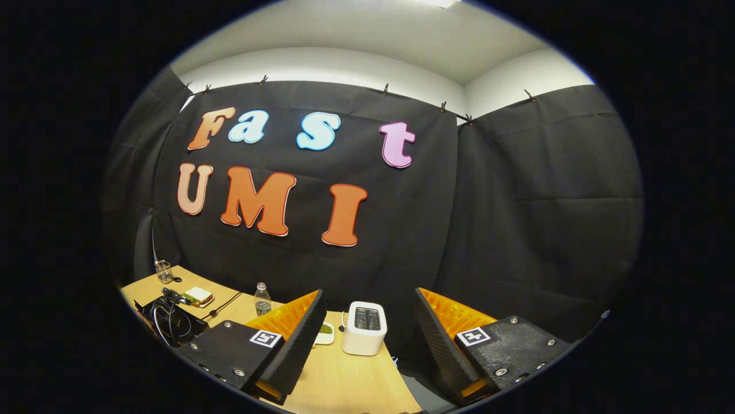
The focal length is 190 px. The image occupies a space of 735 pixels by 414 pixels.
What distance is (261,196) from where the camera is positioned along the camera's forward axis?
27.50 inches

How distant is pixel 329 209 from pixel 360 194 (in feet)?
0.467

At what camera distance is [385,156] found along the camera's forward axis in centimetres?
76.9

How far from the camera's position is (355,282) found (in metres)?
0.806

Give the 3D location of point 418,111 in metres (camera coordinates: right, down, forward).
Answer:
(0.282, -0.658, 0.785)

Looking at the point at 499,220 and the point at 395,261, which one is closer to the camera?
the point at 499,220

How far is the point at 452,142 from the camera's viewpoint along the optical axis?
812 millimetres

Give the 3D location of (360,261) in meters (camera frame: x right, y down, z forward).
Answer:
(-0.013, 0.179, 0.800)

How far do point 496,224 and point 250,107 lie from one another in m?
1.284

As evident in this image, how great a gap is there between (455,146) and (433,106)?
11.64 inches

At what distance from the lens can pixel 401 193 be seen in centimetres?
79.5

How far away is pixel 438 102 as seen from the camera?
1.211 m

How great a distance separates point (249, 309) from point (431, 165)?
1096 millimetres

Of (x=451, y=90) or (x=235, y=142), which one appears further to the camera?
(x=451, y=90)

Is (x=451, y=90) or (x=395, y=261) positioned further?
(x=451, y=90)

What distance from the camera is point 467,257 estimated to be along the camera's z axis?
2.485ft

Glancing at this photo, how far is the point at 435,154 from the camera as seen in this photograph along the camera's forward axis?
822 millimetres

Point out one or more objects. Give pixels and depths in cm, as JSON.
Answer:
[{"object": "toaster", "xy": [364, 328], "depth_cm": 45.8}]
